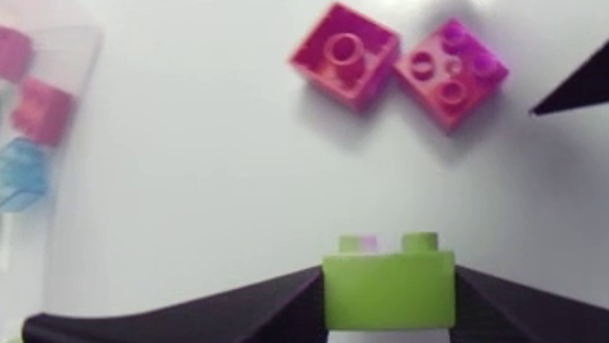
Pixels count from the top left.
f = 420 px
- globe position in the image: No globe visible.
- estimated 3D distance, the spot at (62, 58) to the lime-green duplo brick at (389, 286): 23.4 centimetres.
